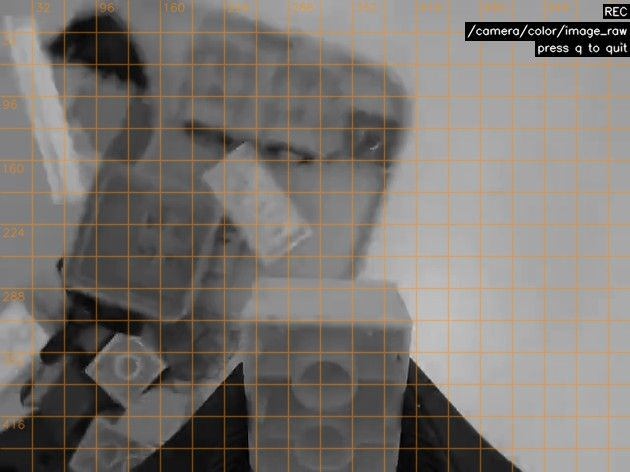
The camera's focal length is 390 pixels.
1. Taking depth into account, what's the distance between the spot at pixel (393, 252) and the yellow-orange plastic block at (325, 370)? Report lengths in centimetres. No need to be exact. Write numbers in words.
sixteen centimetres
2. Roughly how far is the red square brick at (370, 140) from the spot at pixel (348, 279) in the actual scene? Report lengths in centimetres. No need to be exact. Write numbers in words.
eight centimetres
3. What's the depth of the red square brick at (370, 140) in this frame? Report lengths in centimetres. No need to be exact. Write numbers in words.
twenty-one centimetres
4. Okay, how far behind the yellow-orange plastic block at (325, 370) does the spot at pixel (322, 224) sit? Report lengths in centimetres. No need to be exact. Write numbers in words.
fifteen centimetres
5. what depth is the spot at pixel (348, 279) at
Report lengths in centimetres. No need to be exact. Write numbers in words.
twenty-three centimetres
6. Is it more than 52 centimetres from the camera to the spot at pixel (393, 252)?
no
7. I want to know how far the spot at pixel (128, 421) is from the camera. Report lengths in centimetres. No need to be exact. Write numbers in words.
twenty centimetres
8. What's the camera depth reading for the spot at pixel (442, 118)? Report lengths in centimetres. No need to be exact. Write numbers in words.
twenty-three centimetres
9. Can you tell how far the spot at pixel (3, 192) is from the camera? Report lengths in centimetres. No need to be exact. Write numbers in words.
twenty-three centimetres
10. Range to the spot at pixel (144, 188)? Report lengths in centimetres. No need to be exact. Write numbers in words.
twenty centimetres
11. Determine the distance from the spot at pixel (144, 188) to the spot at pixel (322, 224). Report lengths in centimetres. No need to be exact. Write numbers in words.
ten centimetres
